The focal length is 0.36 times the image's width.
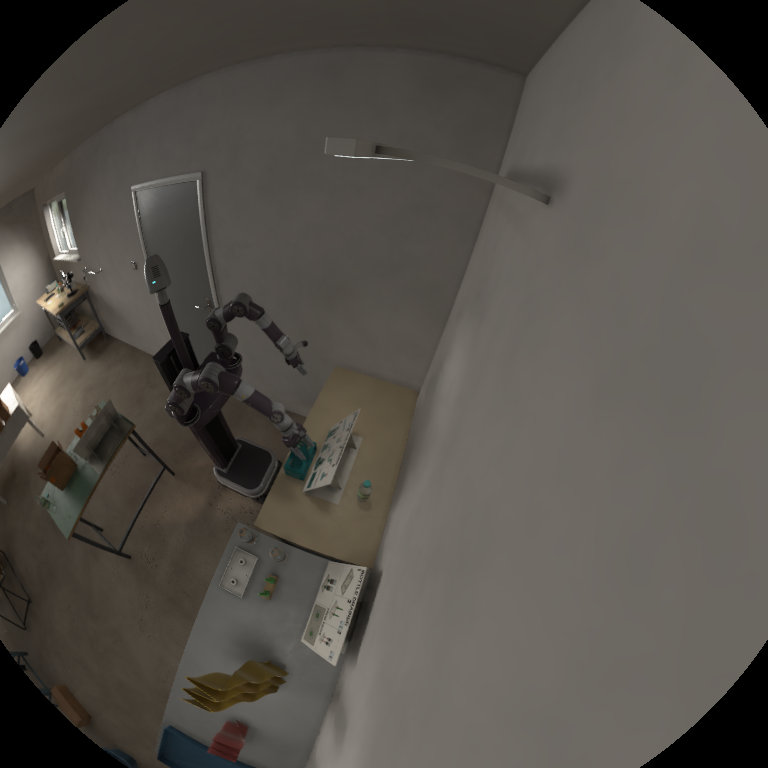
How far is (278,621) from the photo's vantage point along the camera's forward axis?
83.2cm

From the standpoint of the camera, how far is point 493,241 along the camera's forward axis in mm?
739

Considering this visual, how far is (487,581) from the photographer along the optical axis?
233 millimetres

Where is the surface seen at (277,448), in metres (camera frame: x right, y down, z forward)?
(-0.922, 0.558, 2.244)

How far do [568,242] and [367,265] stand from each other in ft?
3.948

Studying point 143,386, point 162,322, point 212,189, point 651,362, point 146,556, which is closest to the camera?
point 651,362

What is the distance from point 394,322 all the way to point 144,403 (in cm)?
275.0

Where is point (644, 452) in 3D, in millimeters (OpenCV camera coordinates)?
(159, 42, 113)

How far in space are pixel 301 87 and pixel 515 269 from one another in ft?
4.292

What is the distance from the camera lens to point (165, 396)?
7.586ft

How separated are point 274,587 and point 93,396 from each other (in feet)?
10.824

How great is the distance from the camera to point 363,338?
1.696 meters

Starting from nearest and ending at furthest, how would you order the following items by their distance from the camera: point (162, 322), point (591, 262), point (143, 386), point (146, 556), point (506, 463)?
point (591, 262) < point (506, 463) < point (146, 556) < point (162, 322) < point (143, 386)

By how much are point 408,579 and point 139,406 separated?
3.127 metres

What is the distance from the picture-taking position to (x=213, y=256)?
1483mm

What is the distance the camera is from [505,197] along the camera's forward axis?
675 millimetres

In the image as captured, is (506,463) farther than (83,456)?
No

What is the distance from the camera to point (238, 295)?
104.5 centimetres

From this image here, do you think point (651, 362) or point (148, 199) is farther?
point (148, 199)

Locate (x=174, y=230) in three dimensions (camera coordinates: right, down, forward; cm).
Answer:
(-149.4, -109.4, 136.9)

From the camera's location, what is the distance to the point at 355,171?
1001 millimetres

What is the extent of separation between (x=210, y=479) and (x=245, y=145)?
237.0cm

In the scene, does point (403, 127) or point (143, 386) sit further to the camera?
point (143, 386)
